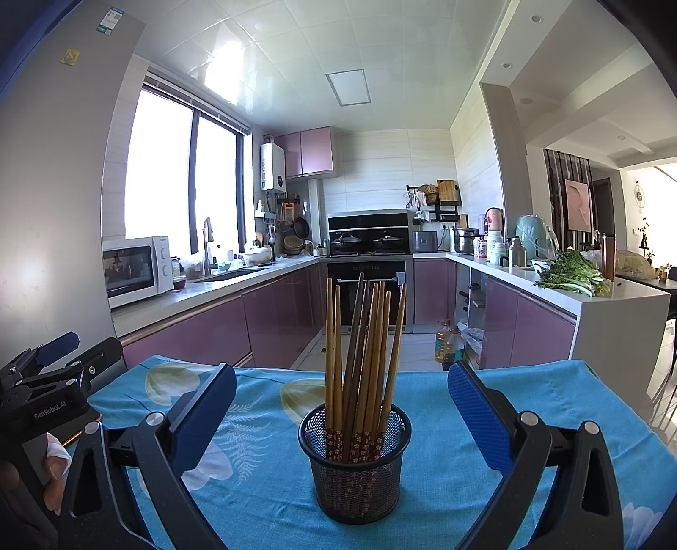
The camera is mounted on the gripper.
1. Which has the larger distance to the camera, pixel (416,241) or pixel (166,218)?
pixel (416,241)
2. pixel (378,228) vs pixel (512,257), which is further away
pixel (378,228)
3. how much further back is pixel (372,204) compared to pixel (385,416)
approx. 2.63m
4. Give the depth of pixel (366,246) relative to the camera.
approx. 2.64m
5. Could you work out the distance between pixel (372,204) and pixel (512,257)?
approx. 1.94m
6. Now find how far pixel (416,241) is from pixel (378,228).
approx. 0.45m
